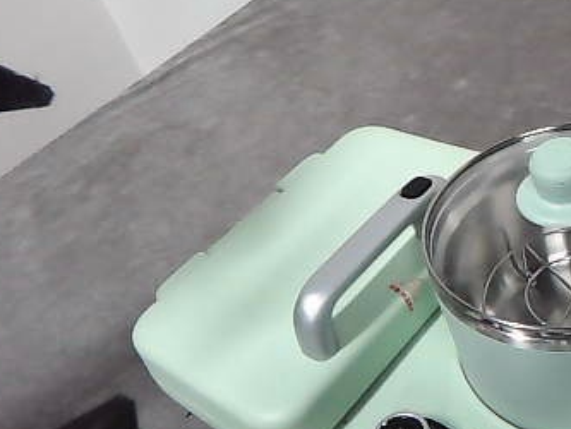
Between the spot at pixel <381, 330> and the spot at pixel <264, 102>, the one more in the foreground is the spot at pixel <381, 330>.
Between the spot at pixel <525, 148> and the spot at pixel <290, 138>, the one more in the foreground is the spot at pixel <525, 148>.
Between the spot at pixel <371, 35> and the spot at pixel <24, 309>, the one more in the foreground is the spot at pixel <24, 309>.
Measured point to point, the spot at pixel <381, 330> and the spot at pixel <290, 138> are 380 mm apart.
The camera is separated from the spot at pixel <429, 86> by 788 mm.
